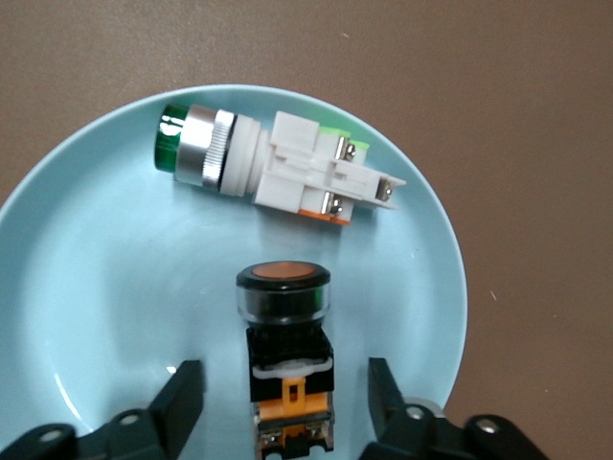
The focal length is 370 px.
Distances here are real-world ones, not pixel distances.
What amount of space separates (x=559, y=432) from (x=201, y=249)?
21.5cm

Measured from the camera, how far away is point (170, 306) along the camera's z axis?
14.9 cm

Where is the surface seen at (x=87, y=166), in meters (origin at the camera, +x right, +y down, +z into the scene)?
(-0.079, -0.024, 0.132)

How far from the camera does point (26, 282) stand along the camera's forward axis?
13.4 cm

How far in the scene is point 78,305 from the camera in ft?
0.463

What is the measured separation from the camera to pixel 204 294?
151 mm

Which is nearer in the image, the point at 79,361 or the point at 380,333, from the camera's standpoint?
the point at 79,361

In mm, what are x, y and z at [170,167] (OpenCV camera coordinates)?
(-46, -22, 122)

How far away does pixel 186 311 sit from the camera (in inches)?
5.93

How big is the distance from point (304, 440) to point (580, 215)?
174 mm

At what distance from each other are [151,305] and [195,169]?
0.202 ft

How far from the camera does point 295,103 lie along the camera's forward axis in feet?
0.441

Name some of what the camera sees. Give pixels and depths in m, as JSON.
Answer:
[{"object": "green-capped white switch", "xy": [273, 164], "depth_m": 0.119}, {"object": "orange switch", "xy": [284, 357], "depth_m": 0.125}]

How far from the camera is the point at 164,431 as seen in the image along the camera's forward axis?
11.6 cm

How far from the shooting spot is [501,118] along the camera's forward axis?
17.4cm

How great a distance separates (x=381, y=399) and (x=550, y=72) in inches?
6.69

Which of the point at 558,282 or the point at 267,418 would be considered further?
the point at 558,282

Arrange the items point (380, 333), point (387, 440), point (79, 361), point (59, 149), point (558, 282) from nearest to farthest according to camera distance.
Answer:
point (387, 440), point (59, 149), point (79, 361), point (380, 333), point (558, 282)
